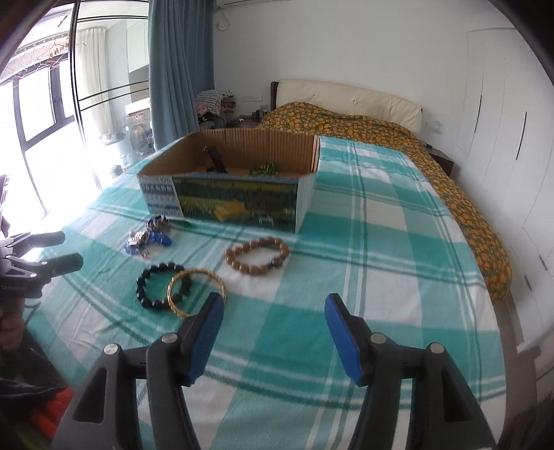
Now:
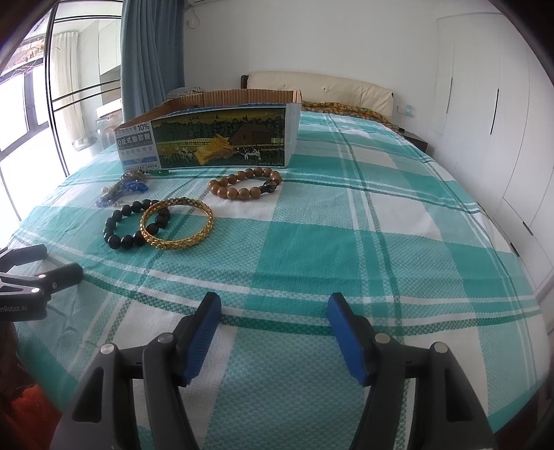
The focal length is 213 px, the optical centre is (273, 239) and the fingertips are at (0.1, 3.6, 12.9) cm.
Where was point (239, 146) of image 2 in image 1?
[253, 211]
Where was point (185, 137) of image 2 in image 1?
[204, 196]
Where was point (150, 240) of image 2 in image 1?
[176, 312]
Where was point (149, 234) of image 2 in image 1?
[175, 305]
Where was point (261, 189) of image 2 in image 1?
[269, 266]
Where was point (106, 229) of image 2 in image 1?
[138, 288]
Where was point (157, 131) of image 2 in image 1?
[178, 186]
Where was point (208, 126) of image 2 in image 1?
[226, 191]
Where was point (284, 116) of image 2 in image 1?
[296, 190]
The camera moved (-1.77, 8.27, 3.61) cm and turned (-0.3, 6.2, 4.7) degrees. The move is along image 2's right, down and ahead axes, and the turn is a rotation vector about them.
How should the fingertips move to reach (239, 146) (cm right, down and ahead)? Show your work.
Match in image 1: (253, 211)
Lens distortion: too large to triangulate
Depth ≈ 25.0 cm
Right of the camera ≈ -4.3 cm
Down from the camera ≈ -11.8 cm
From the fingertips = (right, down, depth) - fingertips = (-4.3, -11.8, 25.0) - (0.1, 3.6, 12.9) = (-4.4, -15.4, 12.1) cm
Would the fingertips close on that exact spot? no
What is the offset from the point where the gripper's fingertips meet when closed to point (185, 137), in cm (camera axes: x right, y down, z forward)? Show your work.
Match in image 1: (204, 196)
Lens distortion: too large to triangulate
Depth ≈ 24.3 cm
Right of the camera ≈ -11.7 cm
Down from the camera ≈ -13.6 cm
From the fingertips = (right, down, depth) - fingertips = (-11.7, -13.6, 24.3) - (0.1, 3.6, 12.9) = (-11.8, -17.2, 11.4) cm
Would the fingertips close on that exact spot? no
